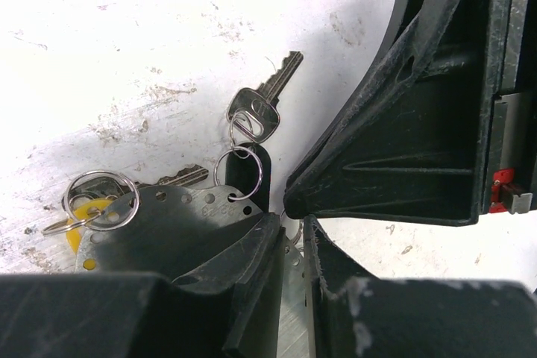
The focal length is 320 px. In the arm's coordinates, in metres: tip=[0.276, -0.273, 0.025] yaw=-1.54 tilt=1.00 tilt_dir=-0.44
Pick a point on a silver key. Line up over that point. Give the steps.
Silver key: at (252, 107)
Where the gripper would land: (274, 215)
Offset right in the image: about -0.013 m
Offset up in the image: about 0.051 m
Image right, in the arm's axes = (cos(yaw), sin(yaw)) = (cos(-1.54), sin(-1.54)) = (0.031, -1.000)
Image up, in the arm's axes = (-sin(yaw), cos(yaw)) = (1.000, 0.031)
Move = offset right * image right + offset up * image up = -0.013 * (0.031, -1.000) + 0.051 * (1.000, 0.031) = (0.051, 0.015) m
New position = tip + move = (0.276, -0.273) + (0.051, 0.015) = (0.327, -0.258) m
Length of the move = sqrt(0.051^2 + 0.015^2) = 0.053 m
Lined up before the move (within 0.02 m)? 0.053 >= 0.02, so no
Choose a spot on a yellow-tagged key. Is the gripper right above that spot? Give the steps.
Yellow-tagged key: at (98, 204)
Where the gripper would land: (274, 215)
Offset right in the image: about -0.076 m
Offset up in the image: about 0.009 m
Image right, in the arm's axes = (cos(yaw), sin(yaw)) = (cos(-1.54), sin(-1.54)) = (0.031, -1.000)
Image up, in the arm's axes = (-sin(yaw), cos(yaw)) = (1.000, 0.031)
Move = offset right * image right + offset up * image up = -0.076 * (0.031, -1.000) + 0.009 * (1.000, 0.031) = (0.007, 0.076) m
New position = tip + move = (0.276, -0.273) + (0.007, 0.076) = (0.283, -0.197) m
Length of the move = sqrt(0.007^2 + 0.076^2) = 0.076 m
Lined up (within 0.02 m)? 0.076 >= 0.02, so no
